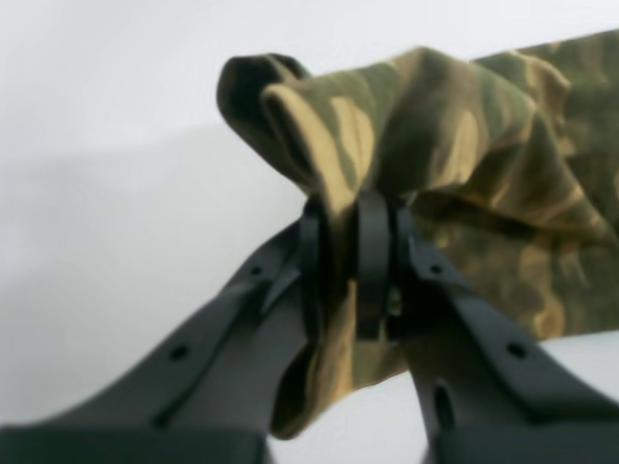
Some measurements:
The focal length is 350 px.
Would you say pixel <115, 404> is behind pixel <605, 84>, depth-wise, from the camera's view?
no
Could you estimate how far pixel <411, 434> is from the camera? In mm, please.
approx. 199 mm
Would you say pixel <434, 28> lies more than 300 mm from where the camera is?
no
Give me the range from the camera to pixel <53, 247>. In mm, please.
approx. 252 mm
How much distance lies between pixel <53, 247> and pixel <607, 131>, point to point? In mm, please.
approx. 341 mm
I'd like the distance from the camera to pixel <581, 158>. In mm, please.
approx. 164 mm
